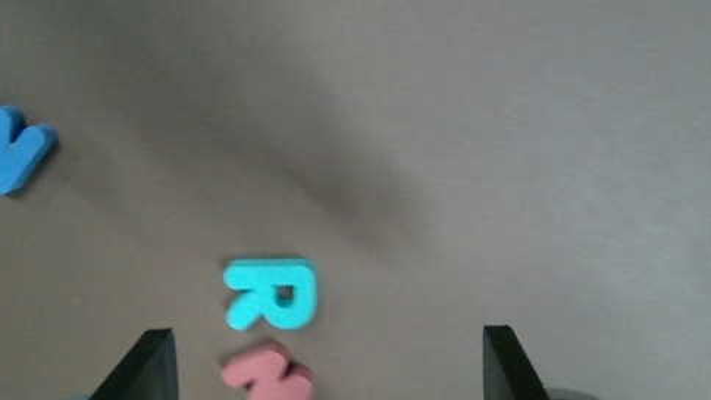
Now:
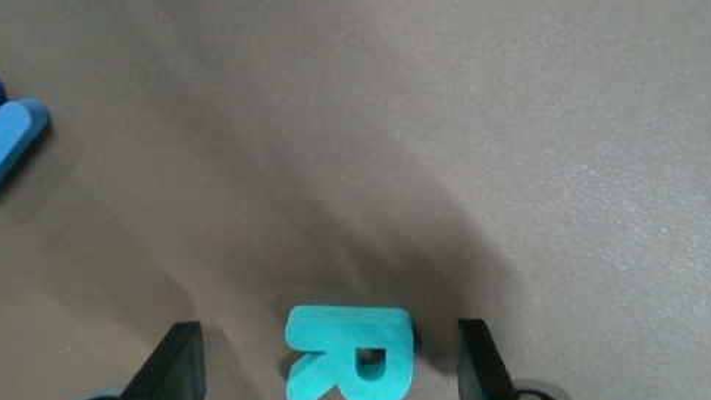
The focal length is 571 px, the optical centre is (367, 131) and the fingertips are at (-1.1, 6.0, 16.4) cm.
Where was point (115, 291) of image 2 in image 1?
[105, 258]
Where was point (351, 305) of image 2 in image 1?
[270, 257]
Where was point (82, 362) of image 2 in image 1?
[83, 310]
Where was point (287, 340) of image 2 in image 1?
[226, 283]
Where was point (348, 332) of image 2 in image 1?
[268, 276]
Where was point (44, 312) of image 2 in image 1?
[55, 275]
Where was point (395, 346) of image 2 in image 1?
[302, 283]
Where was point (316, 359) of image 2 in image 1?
[247, 295]
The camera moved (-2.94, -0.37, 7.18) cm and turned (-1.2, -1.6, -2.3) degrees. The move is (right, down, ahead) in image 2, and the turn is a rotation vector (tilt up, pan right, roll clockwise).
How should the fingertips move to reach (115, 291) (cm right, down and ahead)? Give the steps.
In image 1: (105, 258)
Lens distortion: small
With the camera's turn undone = (105, 258) rotated by (1.2, 1.6, 2.3) degrees = (121, 234)
Disparity in y = 234 - 291 = -57 px
Pixels from centre = 234 - 131 = 103 px
Depth = (focal length × move down - pixels from centre × move ahead) / disparity = (571 × (-0.37) - 103 × 7.18) / (-57) = (-211.27 - 739.54) / (-57) = -950.81 / (-57) = 16.7 cm
Right of the camera = (x - centre x) × depth / focal length = (115 - 367) × 16.7 / 571 = -7.4 cm
Down from the camera = (y - centre y) × depth / focal length = (291 - 131) × 16.7 / 571 = 4.7 cm
From the fingertips = (right, down, depth) - fingertips = (-7.4, 4.7, 16.7) - (-1.1, 6.0, 16.4) = (-6.3, -1.3, 0.3) cm
Between the fingers? no
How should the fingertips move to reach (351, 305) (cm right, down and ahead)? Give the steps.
In image 1: (270, 257)
Lens distortion: small
With the camera's turn undone = (270, 257) rotated by (1.2, 1.6, 2.3) degrees = (282, 240)
Disparity in x = 282 - 351 = -69 px
Pixels from centre = 282 - 367 = -85 px
Depth = (focal length × move right - pixels from centre × move ahead) / disparity = (571 × (-2.94) - (-85) × 7.18) / (-69) = (-1678.74 - (-610.3)) / (-69) = -1068.44 / (-69) = 15.5 cm
Right of the camera = (x - centre x) × depth / focal length = (351 - 367) × 15.5 / 571 = -0.4 cm
Down from the camera = (y - centre y) × depth / focal length = (305 - 131) × 15.5 / 571 = 4.7 cm
From the fingertips = (right, down, depth) - fingertips = (-0.4, 4.7, 15.5) - (-1.1, 6.0, 16.4) = (0.7, -1.3, -0.9) cm
Between the fingers? maybe
